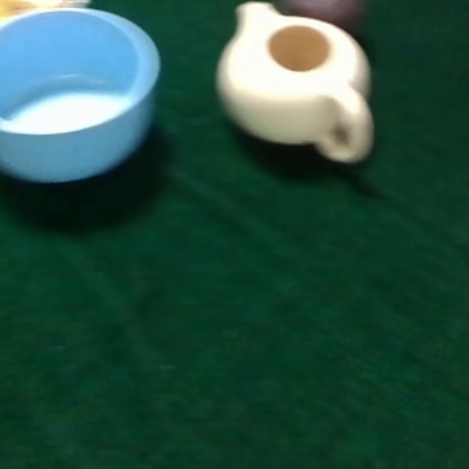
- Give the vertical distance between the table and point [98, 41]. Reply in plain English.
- Its height is 37 mm.
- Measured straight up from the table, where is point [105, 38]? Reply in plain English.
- Its height is 41 mm.
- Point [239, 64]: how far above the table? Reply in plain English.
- It's 52 mm up.
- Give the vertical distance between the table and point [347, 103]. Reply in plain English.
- It's 55 mm up.
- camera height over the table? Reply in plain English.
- The camera is at 369 mm.
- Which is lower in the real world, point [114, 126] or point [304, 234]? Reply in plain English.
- Point [304, 234] is lower.
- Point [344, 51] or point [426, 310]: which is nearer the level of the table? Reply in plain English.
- It's point [426, 310].
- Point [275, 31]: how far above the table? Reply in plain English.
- It's 56 mm up.
